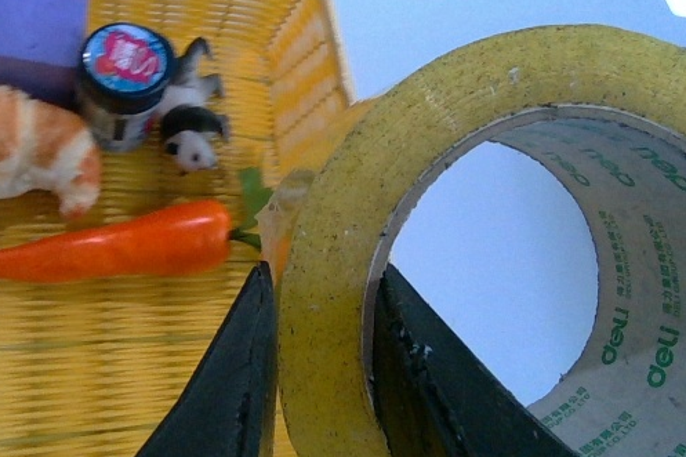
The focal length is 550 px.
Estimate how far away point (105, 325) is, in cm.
30.7
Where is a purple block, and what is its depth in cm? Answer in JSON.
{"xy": [25, 35], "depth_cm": 29.8}
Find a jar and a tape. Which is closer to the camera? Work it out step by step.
Jar: pixel (126, 64), depth ≈ 28.6 cm
Tape: pixel (608, 105), depth ≈ 9.5 cm
Comparison: 9.5 < 28.6
Closer to the camera: tape
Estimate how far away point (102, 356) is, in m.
0.30
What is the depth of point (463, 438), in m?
0.06
